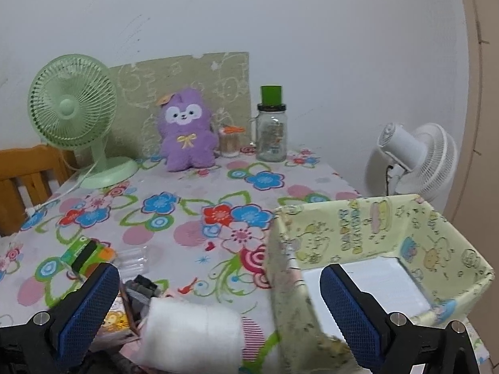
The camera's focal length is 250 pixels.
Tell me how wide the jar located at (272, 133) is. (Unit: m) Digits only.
0.075

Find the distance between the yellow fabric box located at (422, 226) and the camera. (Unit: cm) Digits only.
21.5

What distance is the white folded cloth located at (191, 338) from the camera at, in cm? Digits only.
18.4

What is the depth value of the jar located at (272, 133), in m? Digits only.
0.566

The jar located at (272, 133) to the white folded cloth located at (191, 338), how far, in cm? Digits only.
48.9

